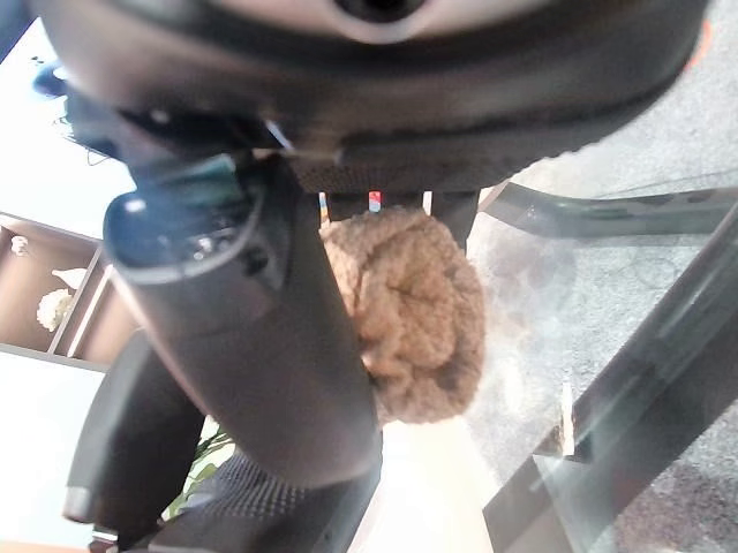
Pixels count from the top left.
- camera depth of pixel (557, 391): 25.0 in
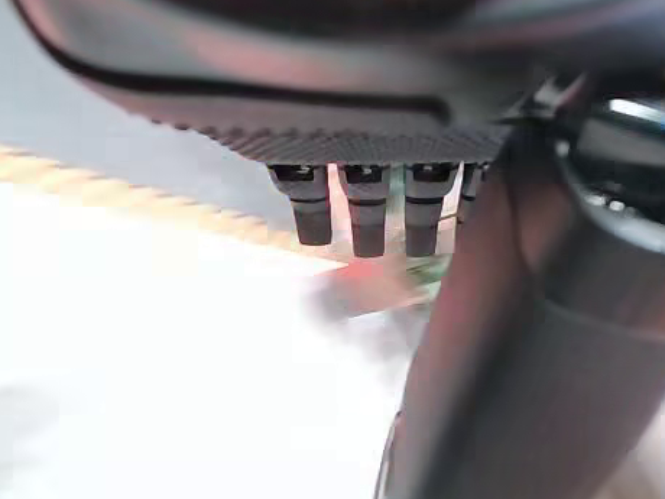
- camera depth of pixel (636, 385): 2.1 in
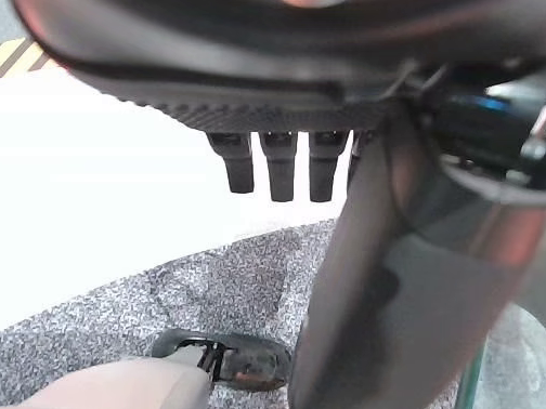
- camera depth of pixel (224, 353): 16.7 in
